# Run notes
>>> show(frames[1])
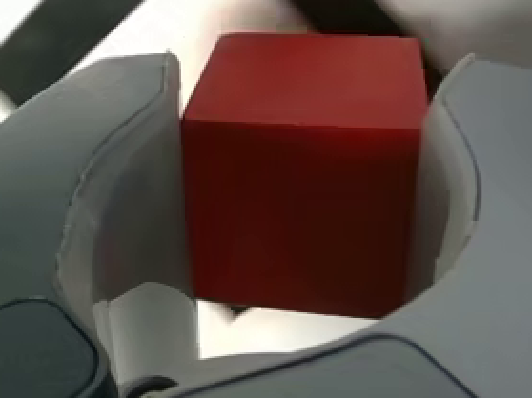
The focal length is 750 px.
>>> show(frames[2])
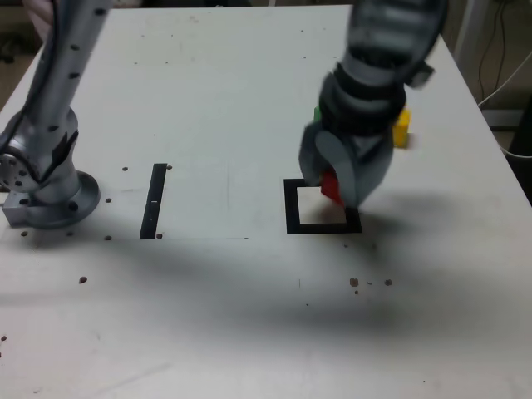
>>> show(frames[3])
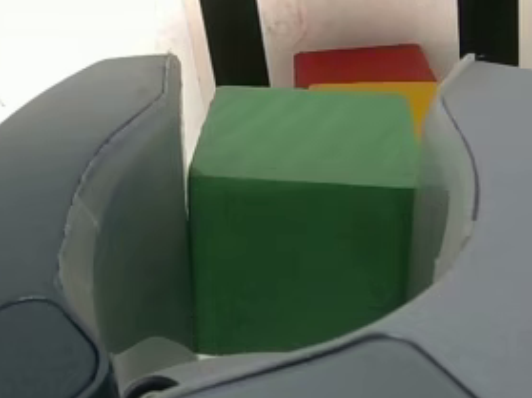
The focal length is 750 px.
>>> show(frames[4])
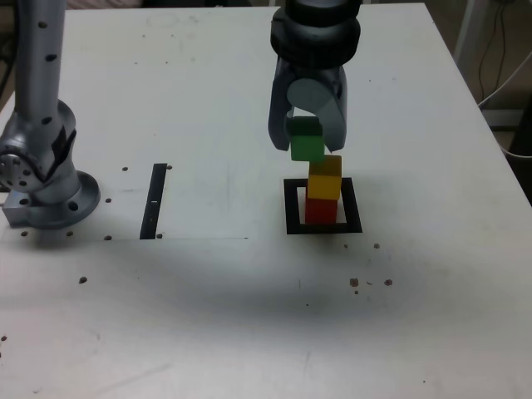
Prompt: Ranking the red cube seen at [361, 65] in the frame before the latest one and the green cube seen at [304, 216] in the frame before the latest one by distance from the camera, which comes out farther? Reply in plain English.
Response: Measured from the camera, the farther of the red cube seen at [361, 65] in the frame before the latest one and the green cube seen at [304, 216] in the frame before the latest one is the red cube.

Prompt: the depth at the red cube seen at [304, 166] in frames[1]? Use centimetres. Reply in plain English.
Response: The estimated depth of the red cube seen at [304, 166] in frames[1] from the camera is 11.6 centimetres.

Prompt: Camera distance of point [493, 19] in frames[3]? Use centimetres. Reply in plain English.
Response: From where the picture was taken, point [493, 19] in frames[3] is about 23.8 centimetres away.

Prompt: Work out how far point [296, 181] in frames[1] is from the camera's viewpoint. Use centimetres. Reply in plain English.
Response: The camera sees point [296, 181] in frames[1] at a depth of 11.7 centimetres.

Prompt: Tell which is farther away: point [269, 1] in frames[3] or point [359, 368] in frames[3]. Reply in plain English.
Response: From the camera's viewpoint, the farther of point [269, 1] in frames[3] and point [359, 368] in frames[3] is point [269, 1] in frames[3].

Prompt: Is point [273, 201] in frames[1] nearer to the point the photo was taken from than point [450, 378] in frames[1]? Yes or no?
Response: No

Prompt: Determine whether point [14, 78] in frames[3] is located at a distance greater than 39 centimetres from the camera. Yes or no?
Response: No

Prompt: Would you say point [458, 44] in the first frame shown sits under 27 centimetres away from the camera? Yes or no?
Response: Yes

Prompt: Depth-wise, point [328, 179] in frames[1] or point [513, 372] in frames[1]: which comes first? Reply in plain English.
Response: Between point [328, 179] in frames[1] and point [513, 372] in frames[1], the one that comes first in depth is point [513, 372] in frames[1].

